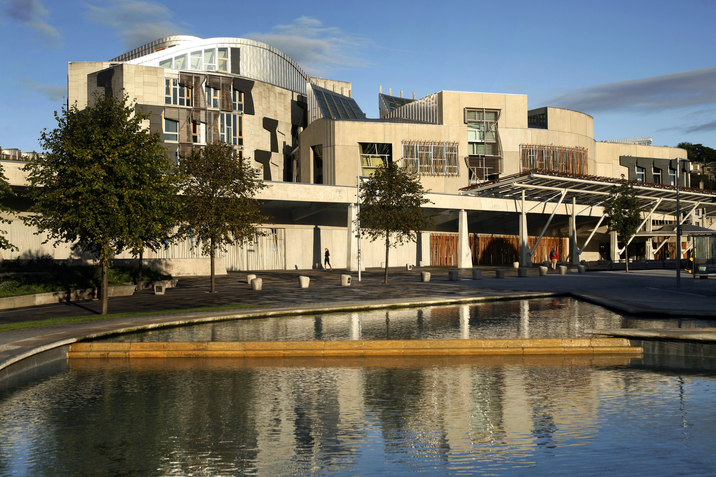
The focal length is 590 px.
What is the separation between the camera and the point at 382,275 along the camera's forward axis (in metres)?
39.0

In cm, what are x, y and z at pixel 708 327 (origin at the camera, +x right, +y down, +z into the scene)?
(843, 214, 1410)

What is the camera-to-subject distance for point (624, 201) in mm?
44875

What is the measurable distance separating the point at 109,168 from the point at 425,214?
35.1m

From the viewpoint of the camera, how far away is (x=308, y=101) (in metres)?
61.3

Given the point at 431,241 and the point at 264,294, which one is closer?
the point at 264,294

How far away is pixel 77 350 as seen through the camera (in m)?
12.1

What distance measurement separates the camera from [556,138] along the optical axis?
62.8 m

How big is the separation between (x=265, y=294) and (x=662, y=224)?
60.2m

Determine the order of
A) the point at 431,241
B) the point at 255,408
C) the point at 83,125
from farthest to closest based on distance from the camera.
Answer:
the point at 431,241 → the point at 83,125 → the point at 255,408

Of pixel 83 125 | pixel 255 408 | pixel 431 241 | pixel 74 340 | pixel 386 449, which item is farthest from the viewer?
pixel 431 241

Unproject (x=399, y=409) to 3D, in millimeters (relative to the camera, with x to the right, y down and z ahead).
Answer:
(548, 2269, 7793)

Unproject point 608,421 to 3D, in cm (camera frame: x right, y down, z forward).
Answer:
(303, 222, 711)

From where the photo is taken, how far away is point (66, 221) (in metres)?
18.6

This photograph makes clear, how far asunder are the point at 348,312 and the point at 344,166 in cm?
3480

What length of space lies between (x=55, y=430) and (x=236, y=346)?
196 inches

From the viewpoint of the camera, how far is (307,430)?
6945 mm

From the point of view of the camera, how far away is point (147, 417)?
759cm

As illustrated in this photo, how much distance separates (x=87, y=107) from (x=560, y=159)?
2073 inches

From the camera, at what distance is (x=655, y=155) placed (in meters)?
76.4

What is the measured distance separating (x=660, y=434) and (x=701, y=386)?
291cm

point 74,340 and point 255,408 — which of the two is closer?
point 255,408
